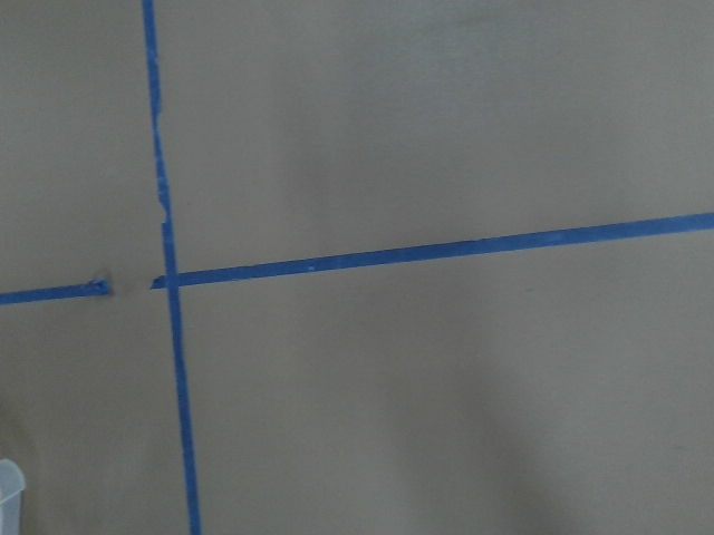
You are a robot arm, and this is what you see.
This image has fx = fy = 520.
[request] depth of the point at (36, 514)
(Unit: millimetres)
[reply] 424
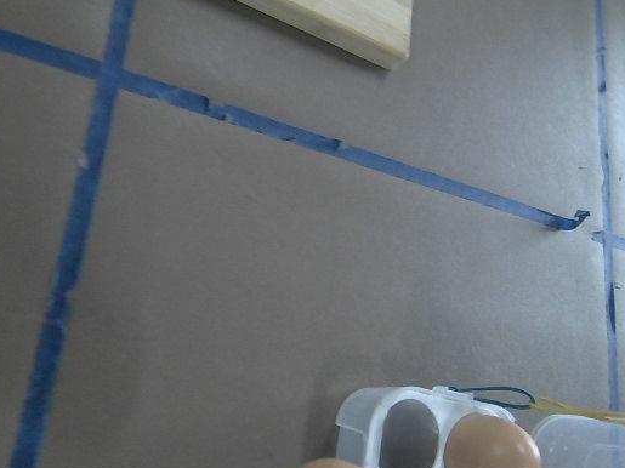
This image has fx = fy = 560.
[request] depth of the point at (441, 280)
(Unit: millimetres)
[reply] 353
